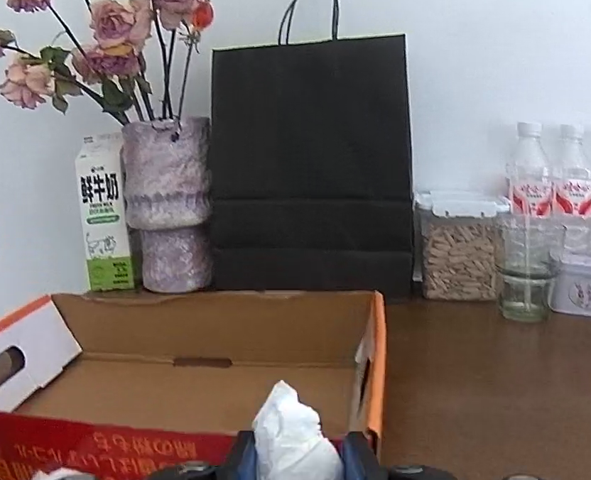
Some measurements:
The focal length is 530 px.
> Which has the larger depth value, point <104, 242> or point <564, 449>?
point <104, 242>
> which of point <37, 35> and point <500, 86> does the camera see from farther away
point <37, 35>
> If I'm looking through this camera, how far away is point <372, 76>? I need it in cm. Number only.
60.0
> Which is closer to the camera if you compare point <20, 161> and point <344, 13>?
point <344, 13>
